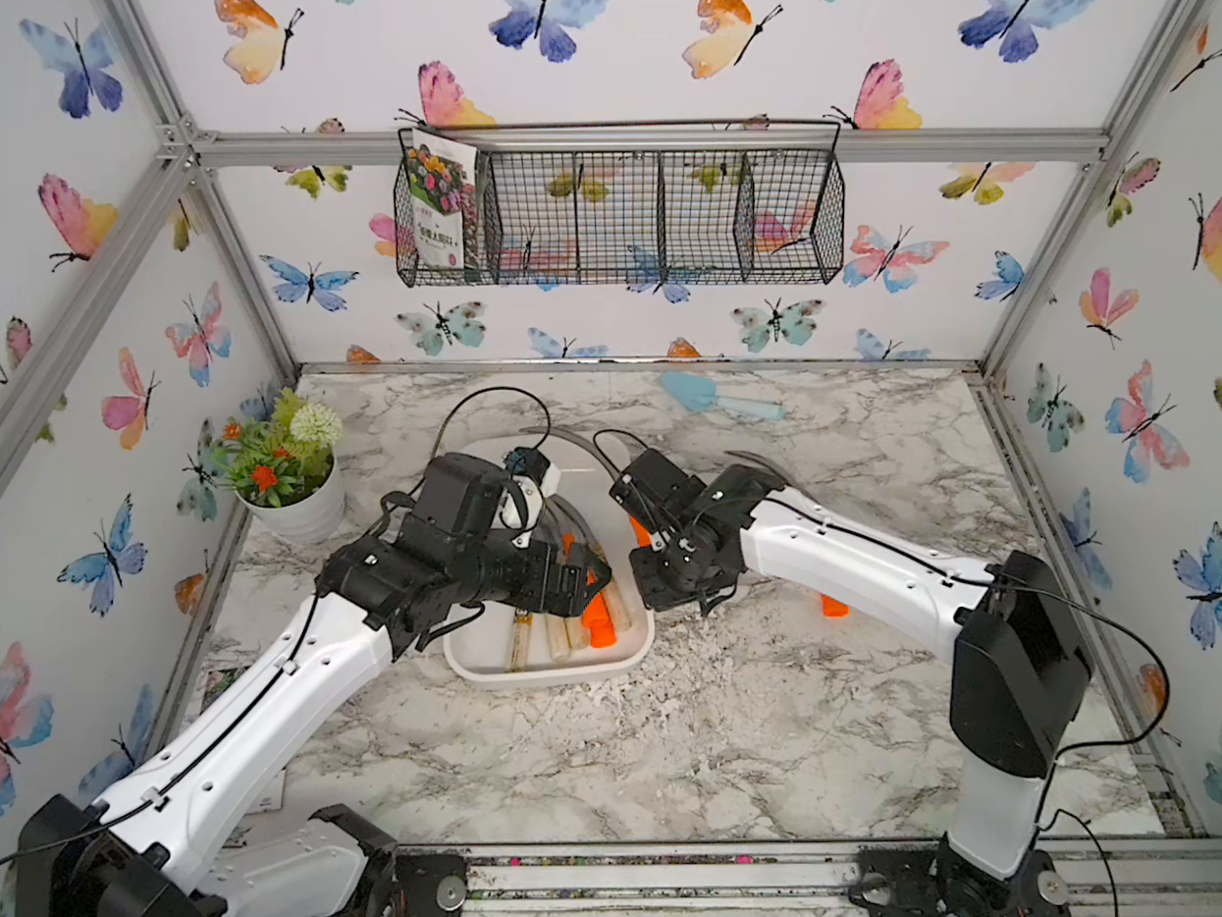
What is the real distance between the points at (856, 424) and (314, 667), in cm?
90.9
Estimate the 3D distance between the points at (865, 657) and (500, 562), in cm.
52.3
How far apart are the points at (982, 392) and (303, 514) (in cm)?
106.8
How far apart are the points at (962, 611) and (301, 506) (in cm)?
75.4
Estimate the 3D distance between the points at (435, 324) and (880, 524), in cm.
75.9
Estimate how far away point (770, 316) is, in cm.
122.4
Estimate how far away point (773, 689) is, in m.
0.895
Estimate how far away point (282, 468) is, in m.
0.915
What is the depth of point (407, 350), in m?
1.256
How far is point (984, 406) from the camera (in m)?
1.210
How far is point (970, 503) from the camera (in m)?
1.065
